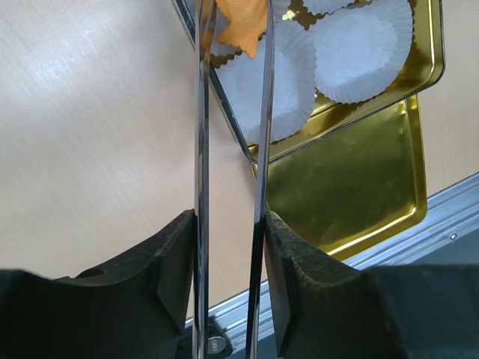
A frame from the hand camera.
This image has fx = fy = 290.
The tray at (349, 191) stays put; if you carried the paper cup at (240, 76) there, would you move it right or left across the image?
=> right
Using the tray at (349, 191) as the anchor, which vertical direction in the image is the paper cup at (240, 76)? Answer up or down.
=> up
